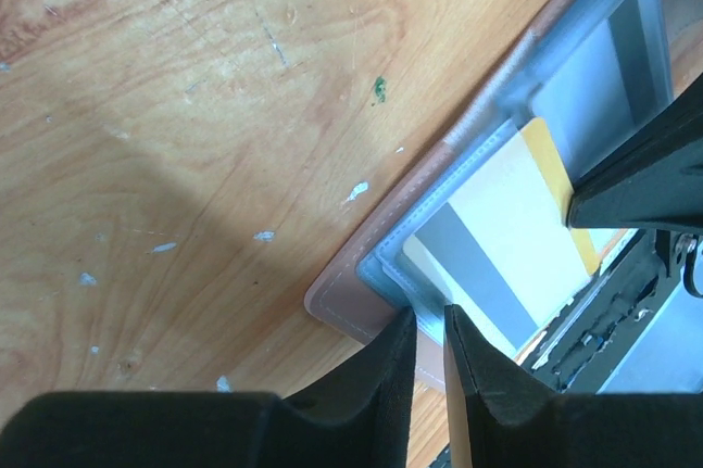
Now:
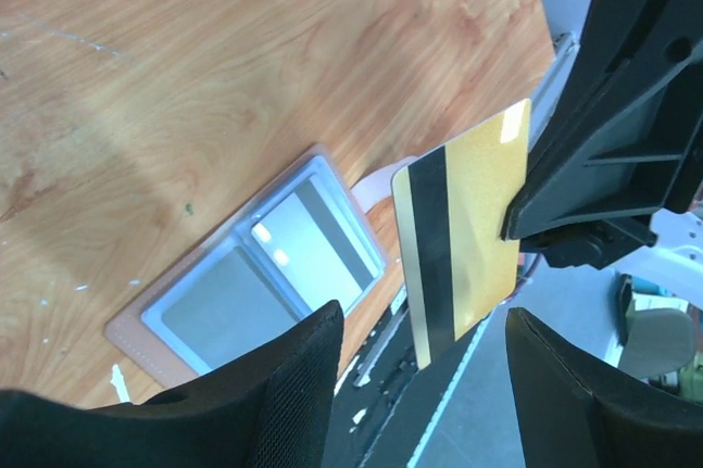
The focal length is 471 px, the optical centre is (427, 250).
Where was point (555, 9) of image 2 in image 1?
out of view
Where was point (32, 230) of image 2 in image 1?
[48, 114]
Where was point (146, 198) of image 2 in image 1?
[304, 55]
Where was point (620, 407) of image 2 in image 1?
on the gripper
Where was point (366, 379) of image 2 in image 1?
[544, 360]
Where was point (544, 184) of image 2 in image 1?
moved
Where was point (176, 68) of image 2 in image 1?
out of view
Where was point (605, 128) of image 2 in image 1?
moved
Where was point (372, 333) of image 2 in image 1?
[569, 302]
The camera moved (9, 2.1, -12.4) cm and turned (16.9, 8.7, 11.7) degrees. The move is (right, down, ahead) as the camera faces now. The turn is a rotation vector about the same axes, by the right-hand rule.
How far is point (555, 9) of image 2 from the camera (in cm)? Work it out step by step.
Match in image 1: out of view, so can't triangulate
Estimated depth ≈ 57.2 cm
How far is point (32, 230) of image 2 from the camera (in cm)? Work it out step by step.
Match in image 1: (48, 114)
Lens distortion: too large to triangulate
Estimated depth ≈ 19.0 cm
